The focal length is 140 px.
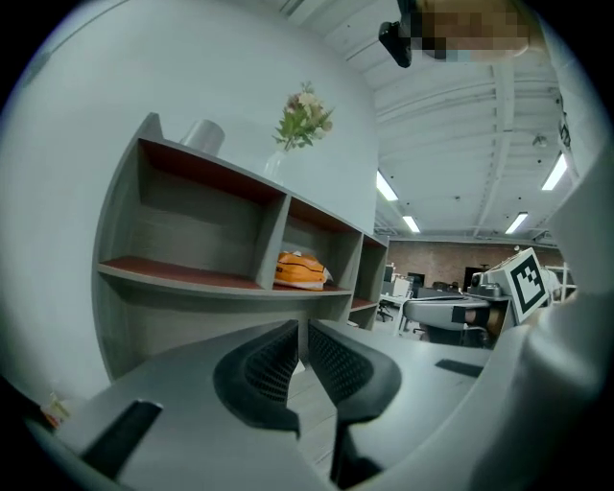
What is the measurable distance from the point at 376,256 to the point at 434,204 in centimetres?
325.8

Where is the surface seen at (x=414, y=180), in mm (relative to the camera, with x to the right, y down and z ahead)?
(1924, -1177, 2090)

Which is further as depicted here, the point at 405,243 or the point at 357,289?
the point at 405,243

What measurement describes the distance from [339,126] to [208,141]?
2.177 feet

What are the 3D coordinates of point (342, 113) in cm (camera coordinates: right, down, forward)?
(20.4, -74.8, 62.8)

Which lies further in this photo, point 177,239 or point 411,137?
point 411,137

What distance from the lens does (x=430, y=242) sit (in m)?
3.67

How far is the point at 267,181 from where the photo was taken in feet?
0.86

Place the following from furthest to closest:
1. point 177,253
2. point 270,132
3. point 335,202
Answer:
point 335,202 → point 270,132 → point 177,253

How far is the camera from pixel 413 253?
393.8 cm

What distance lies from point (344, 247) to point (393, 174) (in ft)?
8.04

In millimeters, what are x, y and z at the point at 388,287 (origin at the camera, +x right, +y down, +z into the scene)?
(1621, 806, 2608)

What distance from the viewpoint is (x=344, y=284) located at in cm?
49.6

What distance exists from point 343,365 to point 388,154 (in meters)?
2.52

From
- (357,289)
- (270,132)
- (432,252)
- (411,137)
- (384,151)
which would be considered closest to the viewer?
(270,132)

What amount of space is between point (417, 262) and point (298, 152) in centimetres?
487.1

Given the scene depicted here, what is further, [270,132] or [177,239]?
[270,132]

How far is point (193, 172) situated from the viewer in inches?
9.28

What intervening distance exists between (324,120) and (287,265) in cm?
39.8

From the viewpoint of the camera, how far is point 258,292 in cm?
27.0

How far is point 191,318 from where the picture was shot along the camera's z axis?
0.917ft

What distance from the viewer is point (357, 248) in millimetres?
489

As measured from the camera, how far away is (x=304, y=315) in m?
0.51
